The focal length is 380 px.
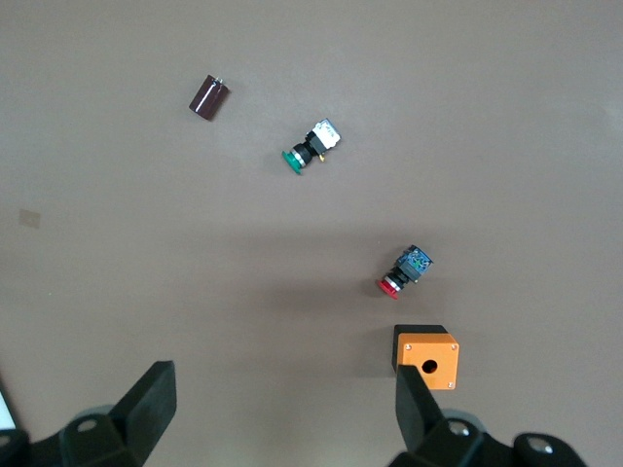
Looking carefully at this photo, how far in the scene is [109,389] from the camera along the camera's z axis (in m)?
0.60

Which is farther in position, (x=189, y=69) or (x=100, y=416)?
(x=189, y=69)

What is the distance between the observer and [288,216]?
547mm

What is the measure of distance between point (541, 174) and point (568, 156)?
0.04 meters

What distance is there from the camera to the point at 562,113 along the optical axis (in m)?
0.52

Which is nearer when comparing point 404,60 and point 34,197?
point 404,60

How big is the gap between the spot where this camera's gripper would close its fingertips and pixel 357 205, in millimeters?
401

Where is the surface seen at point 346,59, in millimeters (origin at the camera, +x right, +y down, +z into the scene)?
(43, -237, 506)

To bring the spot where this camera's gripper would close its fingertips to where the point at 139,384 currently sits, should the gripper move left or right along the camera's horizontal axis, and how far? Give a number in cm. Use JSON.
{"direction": "left", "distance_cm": 5.0}

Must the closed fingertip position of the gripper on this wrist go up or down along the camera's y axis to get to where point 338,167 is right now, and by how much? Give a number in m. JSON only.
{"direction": "up", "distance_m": 0.155}

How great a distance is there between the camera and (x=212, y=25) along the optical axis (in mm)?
498

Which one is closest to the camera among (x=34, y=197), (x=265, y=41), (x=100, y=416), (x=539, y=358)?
(x=100, y=416)

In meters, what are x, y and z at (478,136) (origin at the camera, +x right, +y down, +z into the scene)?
(0.231, -0.138, 0.527)

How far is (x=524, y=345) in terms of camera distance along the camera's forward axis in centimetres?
58.6

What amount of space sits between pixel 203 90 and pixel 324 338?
39.4 cm

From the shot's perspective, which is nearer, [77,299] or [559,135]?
[559,135]

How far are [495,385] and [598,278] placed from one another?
22.7 cm

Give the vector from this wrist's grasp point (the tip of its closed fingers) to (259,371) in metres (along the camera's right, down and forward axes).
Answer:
(-0.075, 0.155, 0.429)

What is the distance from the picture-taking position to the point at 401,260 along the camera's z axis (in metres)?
0.54

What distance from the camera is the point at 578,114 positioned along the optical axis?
52.2 centimetres

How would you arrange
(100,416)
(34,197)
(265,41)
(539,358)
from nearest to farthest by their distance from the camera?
(100,416)
(265,41)
(34,197)
(539,358)

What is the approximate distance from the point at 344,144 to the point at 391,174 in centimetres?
8.0

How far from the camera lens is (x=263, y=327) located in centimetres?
57.9

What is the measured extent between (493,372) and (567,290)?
0.556 feet

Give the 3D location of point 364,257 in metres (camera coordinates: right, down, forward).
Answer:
(0.075, 0.033, 0.559)

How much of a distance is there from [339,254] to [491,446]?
0.46m

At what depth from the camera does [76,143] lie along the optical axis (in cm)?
52.6
